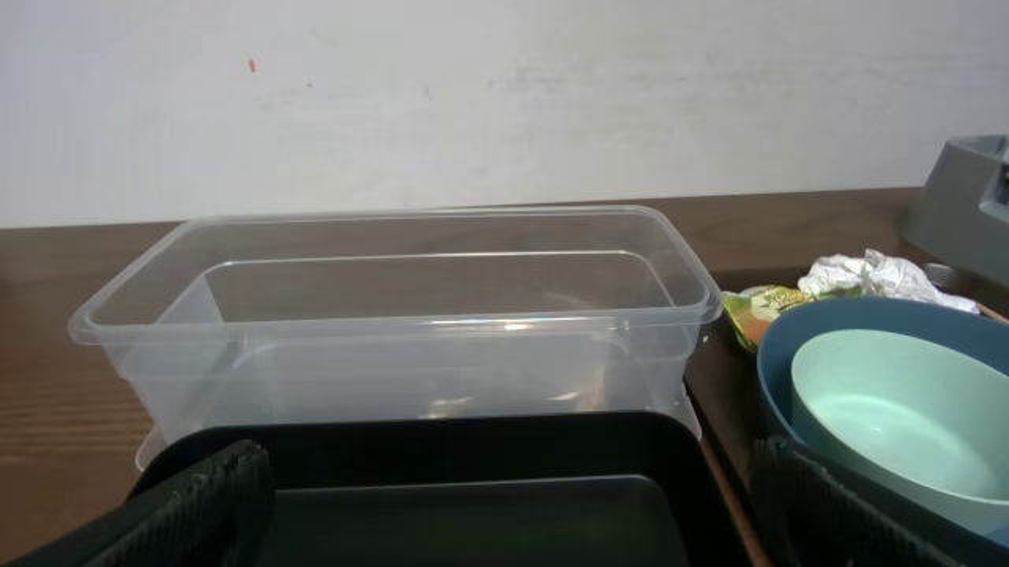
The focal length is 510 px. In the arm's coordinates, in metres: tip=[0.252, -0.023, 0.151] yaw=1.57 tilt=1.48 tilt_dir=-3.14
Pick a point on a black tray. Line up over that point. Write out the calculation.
Black tray: pixel (584, 489)
Where the gripper would land: below the picture
Gap right in the picture ≈ 0.043 m
Gap up in the picture ≈ 0.115 m
Picture right, in the arm's axes = (cos(yaw), sin(yaw)) = (cos(1.57), sin(1.57)) = (0.001, 1.000)
Picture up, in the arm's axes = (-sin(yaw), cos(yaw)) = (-1.000, 0.001)
Move = gap right × picture right + gap up × picture up = 0.043 × (0.001, 1.000) + 0.115 × (-1.000, 0.001) = (-0.115, 0.043) m
New position = tip + move = (0.252, -0.023) + (-0.115, 0.043) = (0.137, 0.020) m
Distance to move = √((-0.115)² + 0.043²) = 0.123 m
Lined up before the move (within 0.02 m)? 0.123 ≥ 0.02, so no
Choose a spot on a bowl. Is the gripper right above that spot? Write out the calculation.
Bowl: pixel (899, 400)
Where the gripper would land: below the picture
Gap right in the picture ≈ 0.235 m
Gap up in the picture ≈ 0.161 m
Picture right, in the arm's axes = (cos(yaw), sin(yaw)) = (cos(1.57), sin(1.57)) = (0.001, 1.000)
Picture up, in the arm's axes = (-sin(yaw), cos(yaw)) = (-1.000, 0.001)
Move = gap right × picture right + gap up × picture up = 0.235 × (0.001, 1.000) + 0.161 × (-1.000, 0.001) = (-0.161, 0.235) m
New position = tip + move = (0.252, -0.023) + (-0.161, 0.235) = (0.091, 0.212) m
Distance to move = √((-0.161)² + 0.235²) = 0.285 m
Lined up (within 0.02 m)? 0.285 ≥ 0.02, so no
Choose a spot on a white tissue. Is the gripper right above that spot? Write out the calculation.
White tissue: pixel (888, 276)
Where the gripper would land: below the picture
Gap right in the picture ≈ 0.291 m
Gap up in the picture ≈ 0.273 m
Picture right, in the arm's axes = (cos(yaw), sin(yaw)) = (cos(1.57), sin(1.57)) = (0.001, 1.000)
Picture up, in the arm's axes = (-sin(yaw), cos(yaw)) = (-1.000, 0.001)
Move = gap right × picture right + gap up × picture up = 0.291 × (0.001, 1.000) + 0.273 × (-1.000, 0.001) = (-0.273, 0.291) m
New position = tip + move = (0.252, -0.023) + (-0.273, 0.291) = (-0.021, 0.268) m
Distance to move = √((-0.273)² + 0.291²) = 0.399 m
Lined up (within 0.02 m)? 0.399 ≥ 0.02, so no
